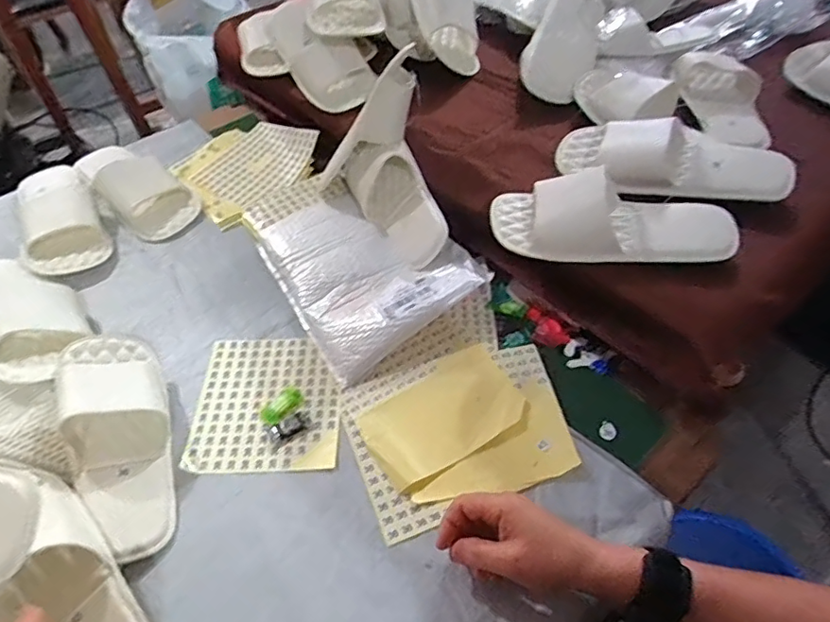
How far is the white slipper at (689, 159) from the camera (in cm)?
67.7
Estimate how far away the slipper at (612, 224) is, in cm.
60.6
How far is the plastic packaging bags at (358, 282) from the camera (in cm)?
72.5
